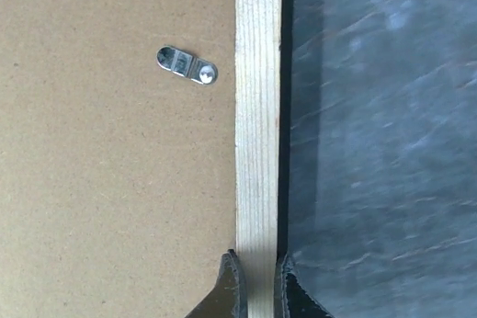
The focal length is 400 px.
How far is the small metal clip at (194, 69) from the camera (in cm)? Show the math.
True size ~ 2.5 cm
Endpoints: (157, 53), (216, 78)
Apparent size = sqrt((216 - 157)**2 + (78 - 53)**2) = 64 px
Depth = focal length * true size / apparent size = 400 * 2.5 / 64 = 15.6 cm
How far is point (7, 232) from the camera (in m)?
0.188
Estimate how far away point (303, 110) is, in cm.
14.8
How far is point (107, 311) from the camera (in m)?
0.186
